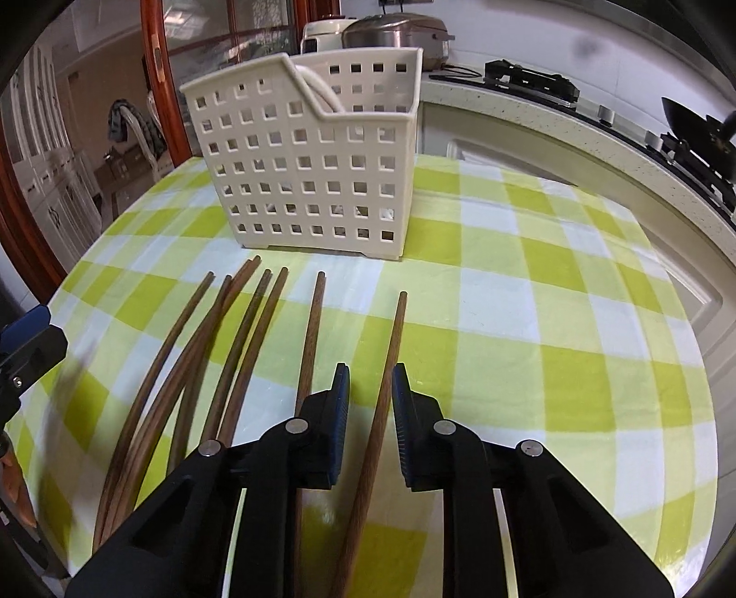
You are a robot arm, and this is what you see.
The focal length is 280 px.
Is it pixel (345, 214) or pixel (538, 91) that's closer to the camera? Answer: Pixel (345, 214)
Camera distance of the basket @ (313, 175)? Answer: 16.0 cm
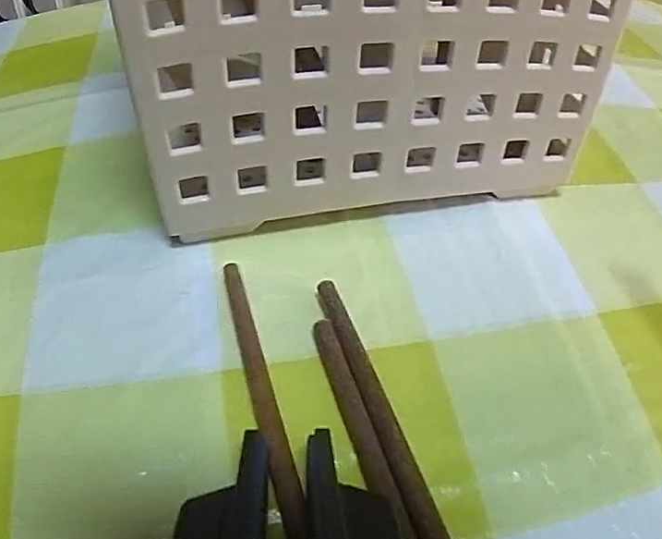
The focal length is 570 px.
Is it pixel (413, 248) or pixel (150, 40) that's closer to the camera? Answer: Pixel (150, 40)
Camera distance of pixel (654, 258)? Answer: 18.0 cm
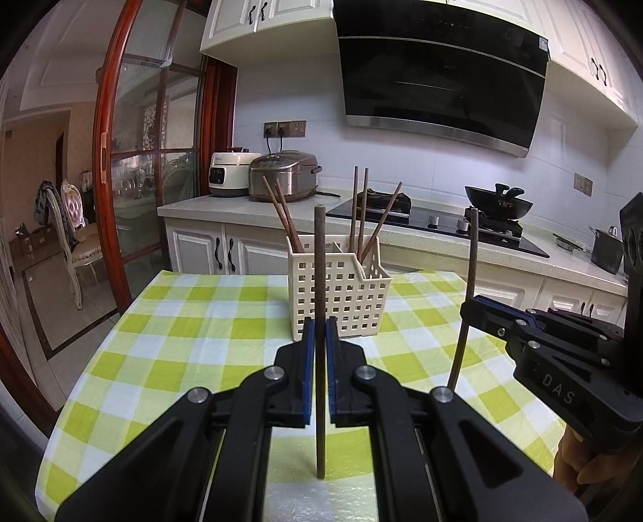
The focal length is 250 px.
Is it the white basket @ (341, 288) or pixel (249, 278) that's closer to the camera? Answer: The white basket @ (341, 288)
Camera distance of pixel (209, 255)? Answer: 92.6 cm
